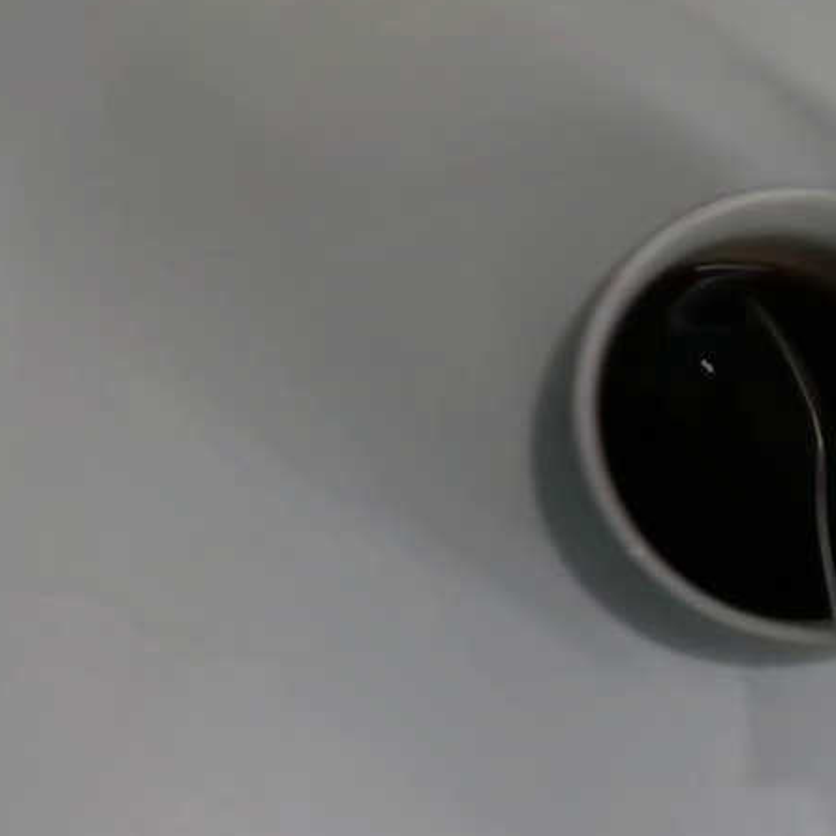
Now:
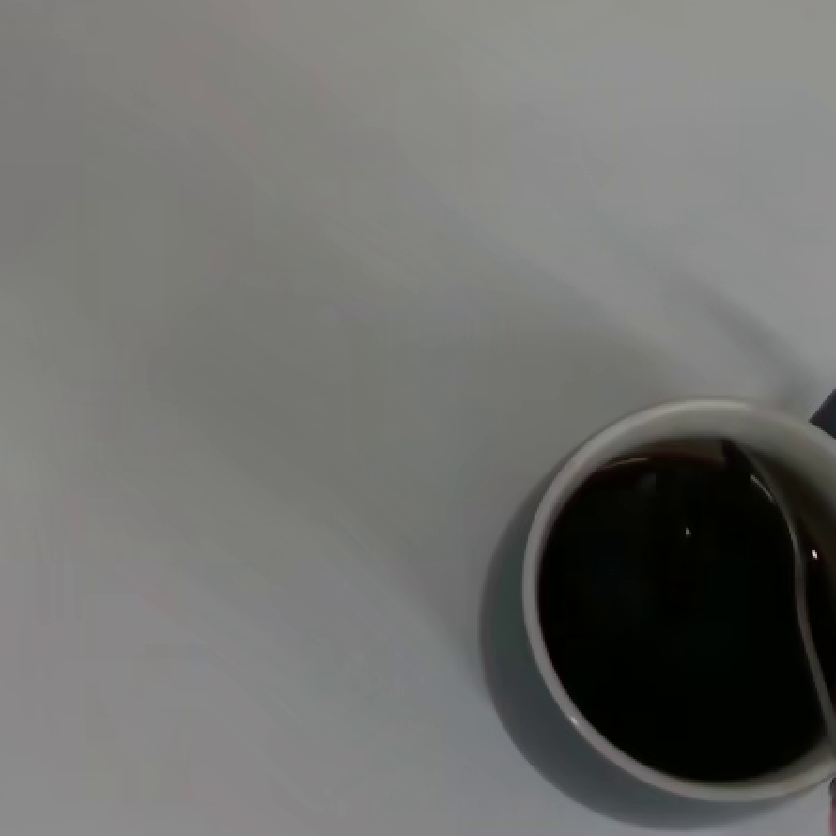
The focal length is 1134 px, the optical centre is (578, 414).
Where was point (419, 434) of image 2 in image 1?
[441, 128]
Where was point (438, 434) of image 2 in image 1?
[461, 127]
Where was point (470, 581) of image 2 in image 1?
[501, 285]
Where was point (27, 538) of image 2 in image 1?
[25, 240]
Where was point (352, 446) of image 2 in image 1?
[367, 140]
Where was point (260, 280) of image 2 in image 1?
out of view
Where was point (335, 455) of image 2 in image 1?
[349, 151]
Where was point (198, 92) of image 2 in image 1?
out of view
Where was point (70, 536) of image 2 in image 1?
[70, 238]
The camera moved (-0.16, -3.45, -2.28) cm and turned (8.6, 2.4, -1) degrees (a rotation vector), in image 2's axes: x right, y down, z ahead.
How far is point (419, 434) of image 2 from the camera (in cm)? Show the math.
Match in image 1: (441, 128)
Lens distortion: small
With the camera's turn undone = (441, 128) rotated by (-8.6, -2.4, 1) degrees = (400, 300)
Disparity in y = 300 − 434 = -134 px
Pixels from centre = 300 − 414 = -114 px
Depth = (focal length × move down − pixels from centre × move ahead) ÷ disparity = (1134 × (-3.45) − (-114) × (-2.28)) ÷ (-134) = (-3912.3 − 259.92) ÷ (-134) = -4172.22 ÷ (-134) = 31.1 cm
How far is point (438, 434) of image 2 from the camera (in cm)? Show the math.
Match in image 1: (461, 127)
Lens distortion: small
With the camera's turn undone = (461, 127) rotated by (-8.6, -2.4, 1) degrees = (420, 299)
Disparity in y = 299 − 434 = -135 px
Pixels from centre = 299 − 414 = -115 px
Depth = (focal length × move down − pixels from centre × move ahead) ÷ disparity = (1134 × (-3.45) − (-115) × (-2.28)) ÷ (-135) = (-3912.3 − 262.2) ÷ (-135) = -4174.5 ÷ (-135) = 30.9 cm
